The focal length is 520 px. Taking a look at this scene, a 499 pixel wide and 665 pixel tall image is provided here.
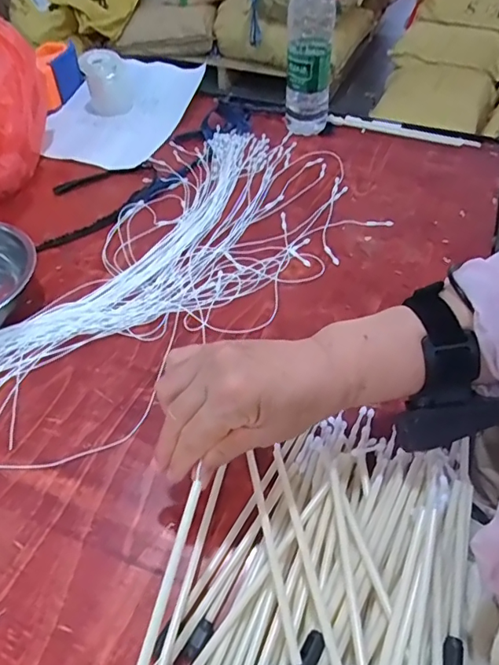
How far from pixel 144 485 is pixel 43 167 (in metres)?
0.512

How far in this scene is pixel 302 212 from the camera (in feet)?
2.101

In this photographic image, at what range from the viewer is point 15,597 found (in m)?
0.346

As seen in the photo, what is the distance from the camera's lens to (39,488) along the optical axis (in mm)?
398

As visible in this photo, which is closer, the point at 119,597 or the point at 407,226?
the point at 119,597

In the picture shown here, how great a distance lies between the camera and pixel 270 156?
2.386 ft

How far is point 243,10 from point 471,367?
2345mm

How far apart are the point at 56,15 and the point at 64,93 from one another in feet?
6.687

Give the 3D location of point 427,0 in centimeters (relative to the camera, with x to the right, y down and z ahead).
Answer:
(77.2, -144.3, 228.0)

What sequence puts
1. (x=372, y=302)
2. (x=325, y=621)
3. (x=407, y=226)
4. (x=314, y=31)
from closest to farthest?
(x=325, y=621) → (x=372, y=302) → (x=407, y=226) → (x=314, y=31)

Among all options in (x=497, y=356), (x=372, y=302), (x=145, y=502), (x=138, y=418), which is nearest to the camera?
(x=497, y=356)

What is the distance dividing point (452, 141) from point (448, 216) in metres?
0.185

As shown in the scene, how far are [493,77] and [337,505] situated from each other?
7.670 feet

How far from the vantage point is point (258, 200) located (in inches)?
25.56

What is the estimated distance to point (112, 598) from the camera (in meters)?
0.344

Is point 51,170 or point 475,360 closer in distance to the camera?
point 475,360

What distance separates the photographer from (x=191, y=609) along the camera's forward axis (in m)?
0.332

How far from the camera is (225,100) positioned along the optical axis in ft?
2.738

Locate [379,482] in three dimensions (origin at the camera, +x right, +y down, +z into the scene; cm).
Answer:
(9.3, 10.7, 36.8)

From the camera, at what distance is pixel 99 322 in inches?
20.02

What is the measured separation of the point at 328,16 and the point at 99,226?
15.54 inches

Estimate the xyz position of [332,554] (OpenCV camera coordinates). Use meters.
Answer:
(0.054, 0.145, 0.334)
